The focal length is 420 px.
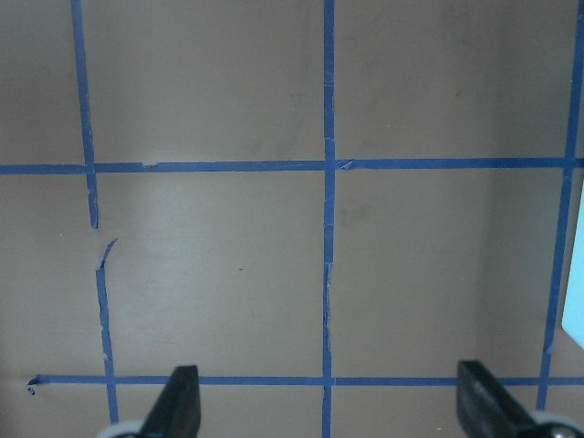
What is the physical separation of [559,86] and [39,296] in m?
0.58

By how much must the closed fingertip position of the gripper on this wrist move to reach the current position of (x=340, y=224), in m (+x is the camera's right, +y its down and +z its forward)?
(0.037, -0.052, 0.279)

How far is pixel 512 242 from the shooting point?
43.7 centimetres

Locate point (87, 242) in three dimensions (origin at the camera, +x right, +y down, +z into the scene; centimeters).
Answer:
(-22.0, 2.5, 45.3)

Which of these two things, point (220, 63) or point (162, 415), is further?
point (220, 63)

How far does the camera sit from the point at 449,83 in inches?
16.07

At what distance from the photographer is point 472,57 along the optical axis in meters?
0.40

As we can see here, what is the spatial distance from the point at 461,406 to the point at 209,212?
34.0cm

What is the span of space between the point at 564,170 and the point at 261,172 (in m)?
0.30

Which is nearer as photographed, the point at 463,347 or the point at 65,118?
the point at 65,118

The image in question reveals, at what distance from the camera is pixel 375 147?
42.2cm

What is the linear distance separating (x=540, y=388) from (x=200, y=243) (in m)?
0.41

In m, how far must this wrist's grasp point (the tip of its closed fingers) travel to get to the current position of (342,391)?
0.35

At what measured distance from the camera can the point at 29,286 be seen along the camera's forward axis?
46.5cm

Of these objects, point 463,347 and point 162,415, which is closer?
point 162,415

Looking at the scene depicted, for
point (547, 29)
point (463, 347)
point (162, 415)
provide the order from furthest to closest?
point (463, 347), point (547, 29), point (162, 415)

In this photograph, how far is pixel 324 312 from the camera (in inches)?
18.08

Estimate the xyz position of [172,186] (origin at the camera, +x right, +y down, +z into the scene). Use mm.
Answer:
(-126, -34, 437)

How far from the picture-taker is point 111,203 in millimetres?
443

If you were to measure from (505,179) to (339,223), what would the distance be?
17.0 cm

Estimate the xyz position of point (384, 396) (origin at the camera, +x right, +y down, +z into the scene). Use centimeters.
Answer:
(10.2, 19.9, 47.7)

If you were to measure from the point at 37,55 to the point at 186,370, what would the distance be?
0.41 meters

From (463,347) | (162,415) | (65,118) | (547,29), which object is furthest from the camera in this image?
(463,347)

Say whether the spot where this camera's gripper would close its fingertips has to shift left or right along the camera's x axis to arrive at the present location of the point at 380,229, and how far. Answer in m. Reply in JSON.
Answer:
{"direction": "right", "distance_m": 0.078}

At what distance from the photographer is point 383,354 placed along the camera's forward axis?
0.47 meters

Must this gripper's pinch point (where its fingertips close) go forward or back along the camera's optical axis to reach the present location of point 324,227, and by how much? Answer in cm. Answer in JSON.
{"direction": "forward", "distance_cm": 28.1}

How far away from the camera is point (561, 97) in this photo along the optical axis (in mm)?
407
